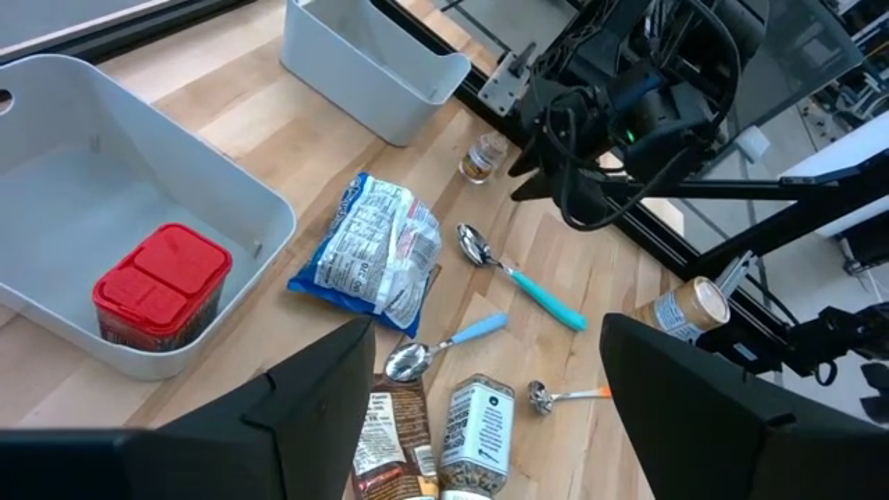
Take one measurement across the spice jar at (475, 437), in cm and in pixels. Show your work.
Physical size ≈ 5.3 cm
Edge pixels: (444, 435), (509, 441)
Size in pixels = √((509 − 444)² + (441 − 435)²) = 65 px
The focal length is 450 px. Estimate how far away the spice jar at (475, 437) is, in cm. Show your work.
Distance = focal length × physical size / size in pixels = 450 × 5.3 / 65 = 36.7 cm
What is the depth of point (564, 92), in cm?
44.1
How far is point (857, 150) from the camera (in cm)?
321.4
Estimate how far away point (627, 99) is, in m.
0.406
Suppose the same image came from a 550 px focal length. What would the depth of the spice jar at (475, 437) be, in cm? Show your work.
Distance = focal length × physical size / size in pixels = 550 × 5.3 / 65 = 44.8 cm
